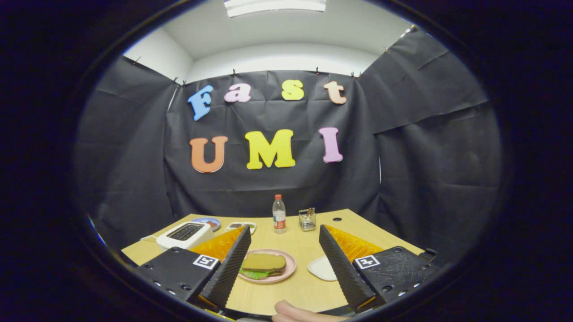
pixel of the red cap:
(278, 197)
